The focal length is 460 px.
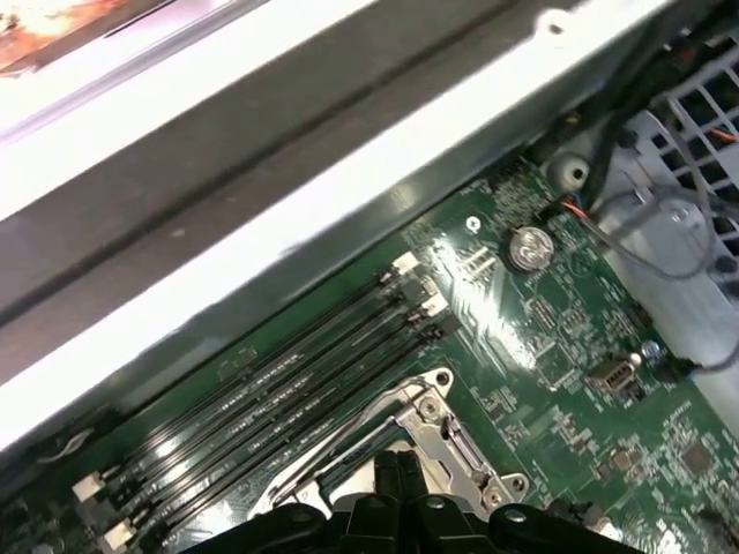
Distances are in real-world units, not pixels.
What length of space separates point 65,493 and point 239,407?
73mm

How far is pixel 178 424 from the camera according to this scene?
182 mm

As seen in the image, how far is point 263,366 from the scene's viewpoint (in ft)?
0.615

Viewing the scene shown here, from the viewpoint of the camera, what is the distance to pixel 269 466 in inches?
7.24

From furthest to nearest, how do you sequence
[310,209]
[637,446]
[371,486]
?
[637,446] > [371,486] > [310,209]

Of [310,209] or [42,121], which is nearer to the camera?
[310,209]

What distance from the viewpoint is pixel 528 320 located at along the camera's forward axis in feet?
0.672

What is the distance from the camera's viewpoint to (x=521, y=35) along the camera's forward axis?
0.054 m

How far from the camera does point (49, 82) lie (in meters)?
0.210

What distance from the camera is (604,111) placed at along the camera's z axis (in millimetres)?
163

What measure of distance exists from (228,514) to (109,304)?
0.545 feet

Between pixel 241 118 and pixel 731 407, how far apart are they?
266mm

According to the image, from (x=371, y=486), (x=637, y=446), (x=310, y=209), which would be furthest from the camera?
(x=637, y=446)

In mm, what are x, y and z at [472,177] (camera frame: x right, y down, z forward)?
(47, -48, 209)

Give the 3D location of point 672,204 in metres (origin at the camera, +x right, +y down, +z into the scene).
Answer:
(0.156, -0.040, 0.232)

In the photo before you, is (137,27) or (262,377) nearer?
(262,377)

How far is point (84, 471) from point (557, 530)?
0.566ft

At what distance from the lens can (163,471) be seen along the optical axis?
7.03 inches

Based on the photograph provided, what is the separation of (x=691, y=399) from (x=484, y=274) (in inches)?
4.48

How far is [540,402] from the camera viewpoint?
0.201m

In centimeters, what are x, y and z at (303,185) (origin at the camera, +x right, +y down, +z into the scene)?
(-0.7, -1.0, 4.9)

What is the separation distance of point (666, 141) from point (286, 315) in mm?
200

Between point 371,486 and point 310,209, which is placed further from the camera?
point 371,486
